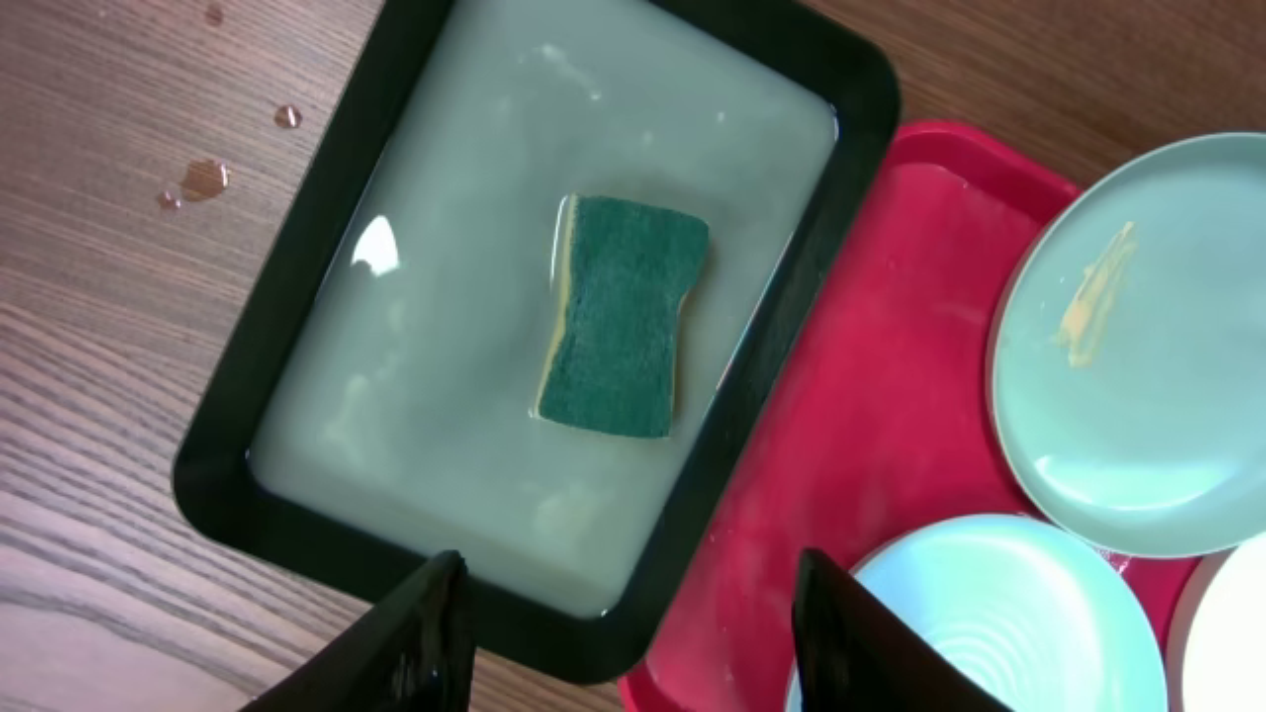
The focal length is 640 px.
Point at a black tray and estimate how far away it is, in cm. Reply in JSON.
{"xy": [582, 651], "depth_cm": 26.5}
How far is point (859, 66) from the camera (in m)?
0.250
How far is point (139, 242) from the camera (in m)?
0.257
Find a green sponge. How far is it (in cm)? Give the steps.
Position in the image: (630, 244)
Edge pixels: (596, 429), (641, 204)
Apparent size = sqrt((641 - 596)**2 + (429 - 204)**2) = 229 px
True size ~ 8.8 cm
Distance = focal length * true size / apparent size = 640 * 8.8 / 229 = 24.6 cm
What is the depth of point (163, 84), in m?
0.255
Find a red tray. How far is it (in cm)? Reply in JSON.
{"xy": [873, 457], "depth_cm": 29.4}
